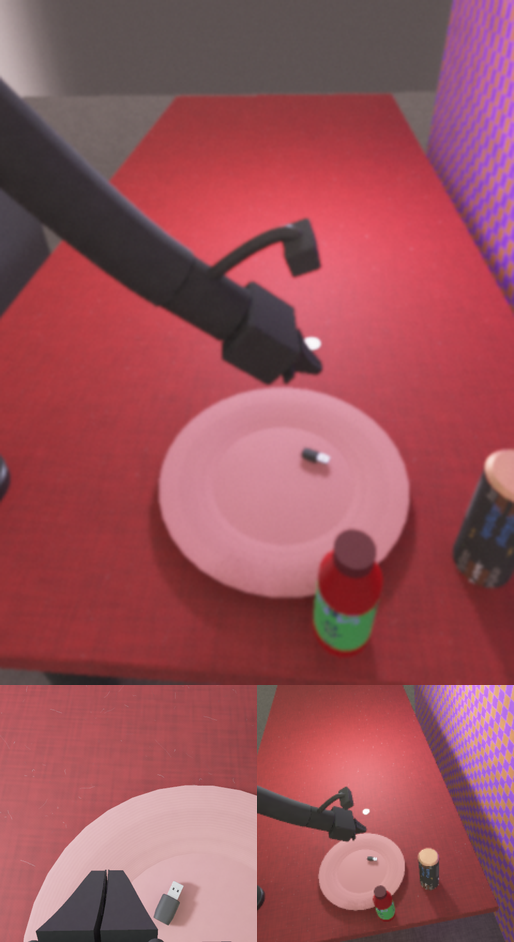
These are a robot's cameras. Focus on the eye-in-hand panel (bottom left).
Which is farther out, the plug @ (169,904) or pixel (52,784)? Looks like pixel (52,784).
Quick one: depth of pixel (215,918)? Maybe 8.8 in.
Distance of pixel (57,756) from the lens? Roughly 11.0 in.
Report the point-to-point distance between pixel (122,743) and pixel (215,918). ~6.8 in
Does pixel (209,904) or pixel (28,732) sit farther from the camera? Looks like pixel (28,732).
